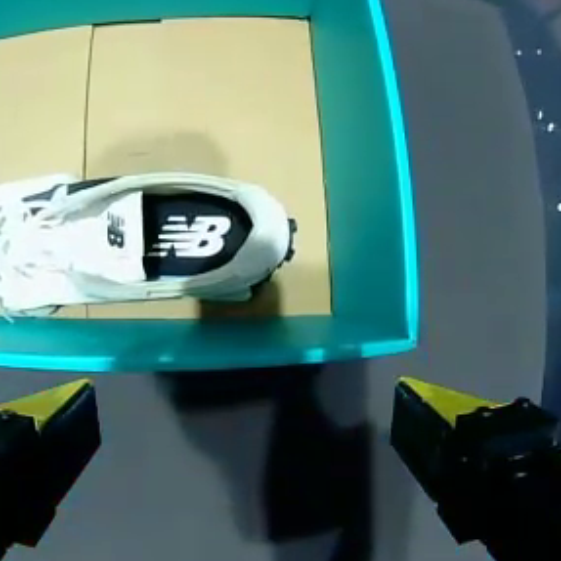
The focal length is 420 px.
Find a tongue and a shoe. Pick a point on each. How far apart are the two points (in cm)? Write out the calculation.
Tongue: pixel (112, 237), depth ≈ 23.9 cm
Shoe: pixel (38, 247), depth ≈ 24.0 cm
Offset across the image ≈ 5.2 cm
Depth offset = 24.0 − 23.9 = 0.1 cm
Straight-line distance = √(offset across the image² + depth offset²) = √(5.2² + 0.1²) = 5.2 cm
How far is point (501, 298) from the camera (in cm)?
38.2
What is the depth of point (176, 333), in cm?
27.2
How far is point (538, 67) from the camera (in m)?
1.252
